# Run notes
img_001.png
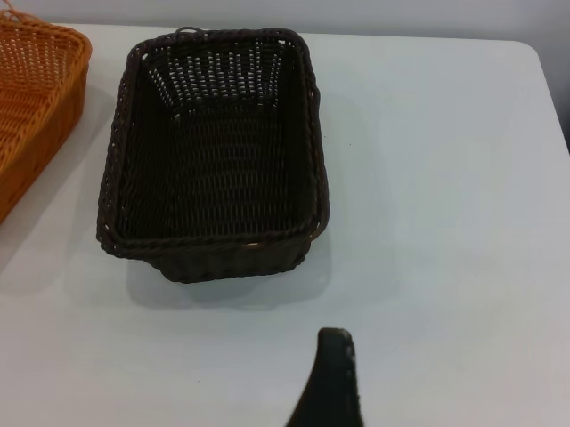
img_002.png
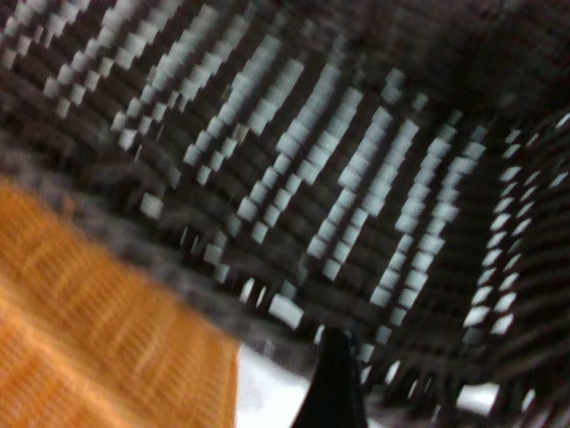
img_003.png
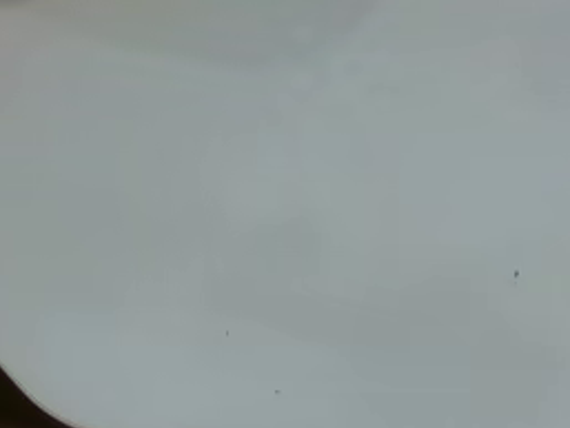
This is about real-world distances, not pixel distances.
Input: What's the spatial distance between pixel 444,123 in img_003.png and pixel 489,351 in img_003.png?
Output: 7.6 cm
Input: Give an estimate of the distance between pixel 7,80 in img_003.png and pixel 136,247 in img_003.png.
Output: 7.1 cm
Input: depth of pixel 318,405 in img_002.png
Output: 9.4 cm
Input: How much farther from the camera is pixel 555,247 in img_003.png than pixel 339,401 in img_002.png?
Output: 34.8 cm
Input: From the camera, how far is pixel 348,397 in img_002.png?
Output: 9.6 cm
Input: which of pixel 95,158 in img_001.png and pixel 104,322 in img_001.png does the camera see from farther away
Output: pixel 95,158 in img_001.png
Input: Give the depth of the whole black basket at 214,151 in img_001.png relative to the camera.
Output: 62.9 cm
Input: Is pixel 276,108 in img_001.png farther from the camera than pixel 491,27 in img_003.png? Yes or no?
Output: yes
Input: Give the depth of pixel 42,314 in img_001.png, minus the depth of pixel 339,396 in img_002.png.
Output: 41.9 cm
